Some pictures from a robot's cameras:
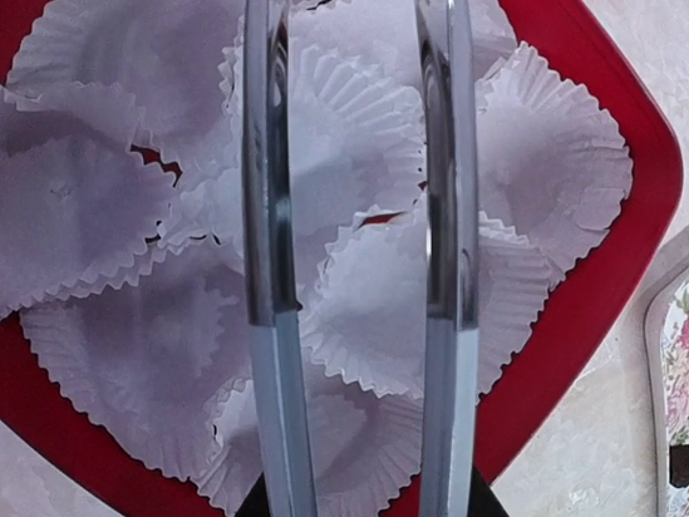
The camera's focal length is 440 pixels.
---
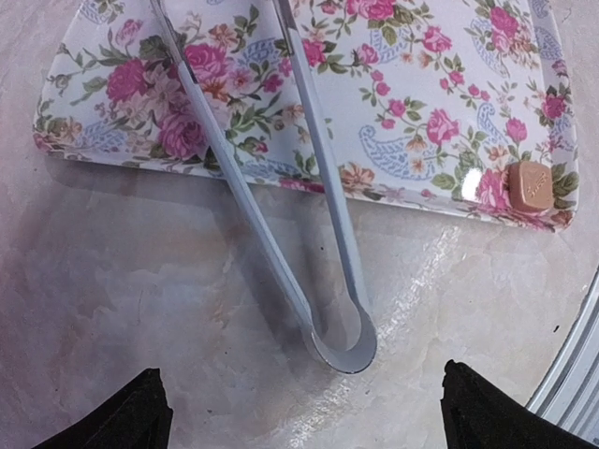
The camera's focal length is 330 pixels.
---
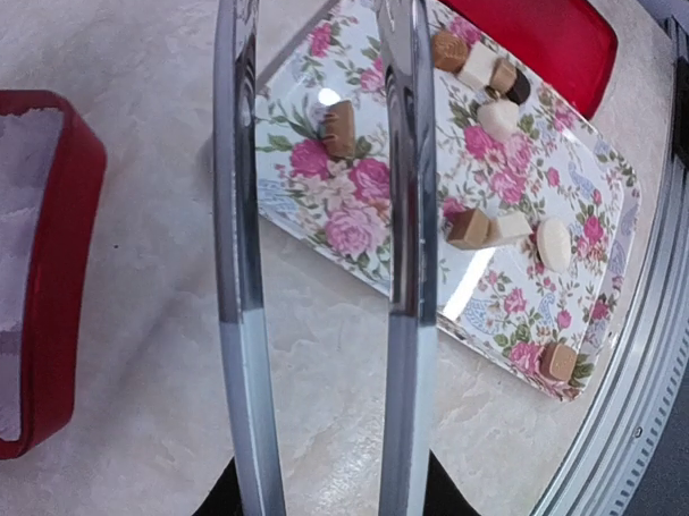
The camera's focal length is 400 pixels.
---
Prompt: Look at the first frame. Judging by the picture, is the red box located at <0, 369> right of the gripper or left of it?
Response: Left

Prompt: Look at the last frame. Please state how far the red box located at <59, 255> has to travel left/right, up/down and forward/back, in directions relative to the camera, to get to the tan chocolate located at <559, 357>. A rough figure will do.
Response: 0.29 m to the right, 0.07 m down, 0.07 m forward

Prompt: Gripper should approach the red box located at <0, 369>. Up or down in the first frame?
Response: Up

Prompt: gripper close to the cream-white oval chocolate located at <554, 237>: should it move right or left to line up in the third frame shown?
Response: Right

